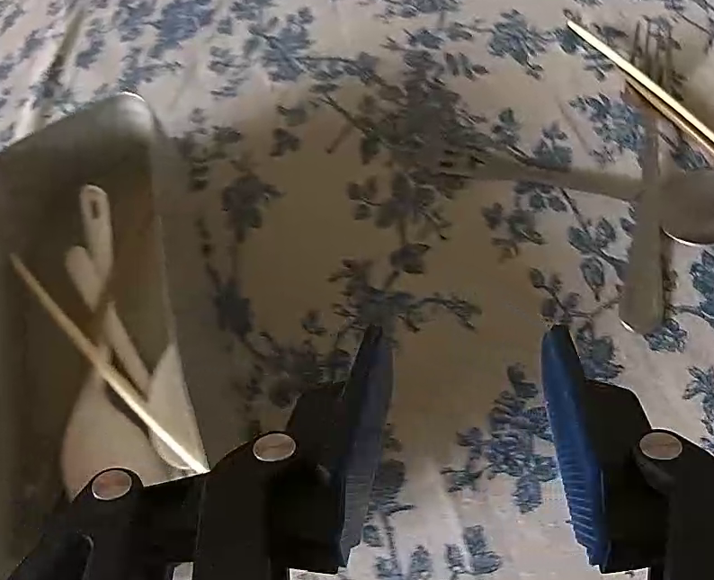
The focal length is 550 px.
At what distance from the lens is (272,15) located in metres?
0.327

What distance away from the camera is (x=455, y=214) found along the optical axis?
0.793ft

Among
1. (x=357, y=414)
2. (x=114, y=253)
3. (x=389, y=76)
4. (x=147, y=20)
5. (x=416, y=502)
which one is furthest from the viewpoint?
(x=147, y=20)

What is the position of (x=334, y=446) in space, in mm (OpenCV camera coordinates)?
(-4, 25, 88)

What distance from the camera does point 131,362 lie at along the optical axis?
0.748ft

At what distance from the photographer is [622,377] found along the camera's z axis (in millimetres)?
198

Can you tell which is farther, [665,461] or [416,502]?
[416,502]

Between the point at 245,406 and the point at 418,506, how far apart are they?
0.079m

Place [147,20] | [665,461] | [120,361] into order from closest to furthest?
1. [665,461]
2. [120,361]
3. [147,20]

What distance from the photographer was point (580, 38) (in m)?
0.276

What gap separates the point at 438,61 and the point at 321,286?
144 mm

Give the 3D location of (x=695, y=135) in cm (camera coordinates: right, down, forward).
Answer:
(17.0, -7.5, 23.4)

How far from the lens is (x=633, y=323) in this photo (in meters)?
0.205

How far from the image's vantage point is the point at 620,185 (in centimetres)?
23.3

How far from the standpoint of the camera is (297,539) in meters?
0.075

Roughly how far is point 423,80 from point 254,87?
0.318ft

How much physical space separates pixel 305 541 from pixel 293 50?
29.4 centimetres

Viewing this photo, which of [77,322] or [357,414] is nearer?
[357,414]

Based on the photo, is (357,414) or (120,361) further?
(120,361)

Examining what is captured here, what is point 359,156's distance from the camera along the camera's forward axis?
0.264 metres

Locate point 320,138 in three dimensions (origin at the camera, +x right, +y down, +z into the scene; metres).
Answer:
(-0.020, -0.076, 0.274)

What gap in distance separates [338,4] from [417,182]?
153mm

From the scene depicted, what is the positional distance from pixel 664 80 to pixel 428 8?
0.491ft
